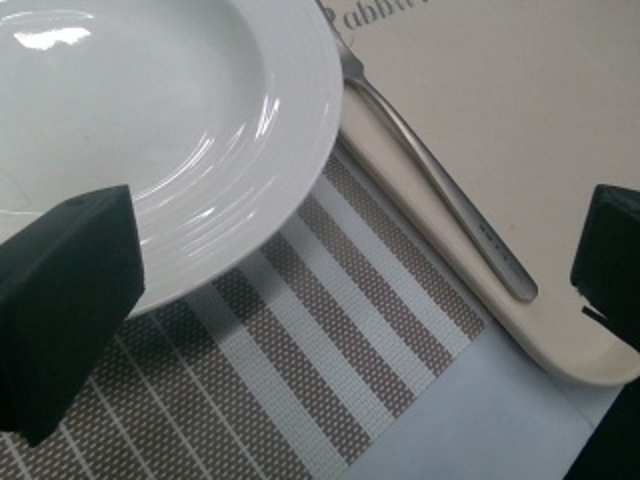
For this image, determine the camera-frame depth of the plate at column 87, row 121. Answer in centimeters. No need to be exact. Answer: about 17 centimeters
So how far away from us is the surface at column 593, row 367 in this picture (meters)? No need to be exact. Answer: about 0.17 meters
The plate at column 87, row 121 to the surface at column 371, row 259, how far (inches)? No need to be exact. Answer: about 5 inches
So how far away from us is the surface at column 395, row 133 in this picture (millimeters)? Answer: about 209 millimeters
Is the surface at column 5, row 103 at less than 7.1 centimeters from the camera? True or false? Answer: false
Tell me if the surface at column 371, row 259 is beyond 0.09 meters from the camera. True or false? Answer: true
